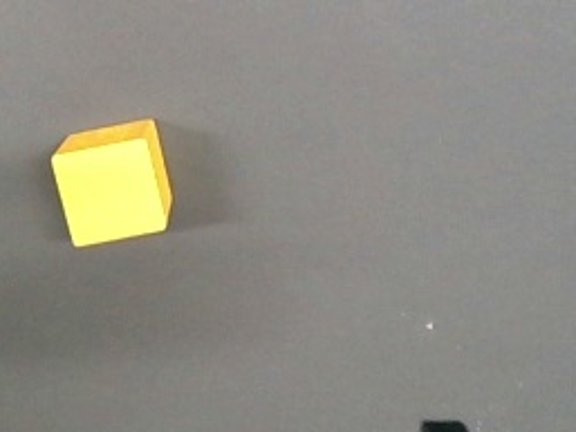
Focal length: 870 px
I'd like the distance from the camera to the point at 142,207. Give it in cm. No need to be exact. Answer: 44 cm.
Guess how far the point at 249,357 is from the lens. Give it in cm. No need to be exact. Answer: 52 cm.
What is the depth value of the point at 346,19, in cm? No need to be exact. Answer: 47 cm.
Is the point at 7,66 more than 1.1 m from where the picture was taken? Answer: No.
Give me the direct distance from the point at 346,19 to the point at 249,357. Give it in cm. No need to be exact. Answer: 21 cm.
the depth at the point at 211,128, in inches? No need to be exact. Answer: 19 in.
